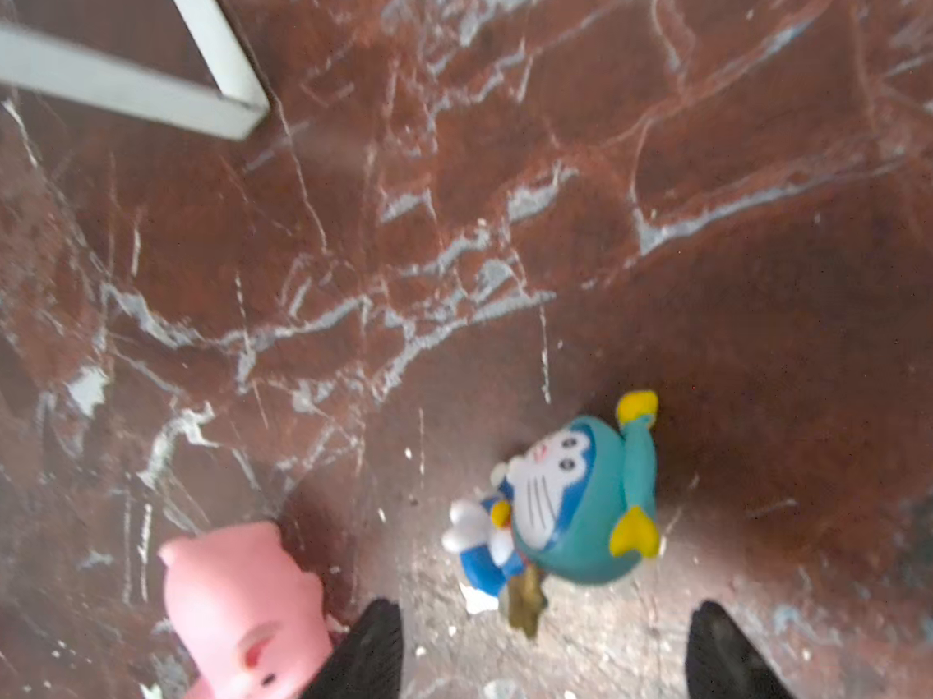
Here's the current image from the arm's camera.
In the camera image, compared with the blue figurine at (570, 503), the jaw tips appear lower.
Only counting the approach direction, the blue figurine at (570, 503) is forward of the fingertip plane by 1.1 centimeters.
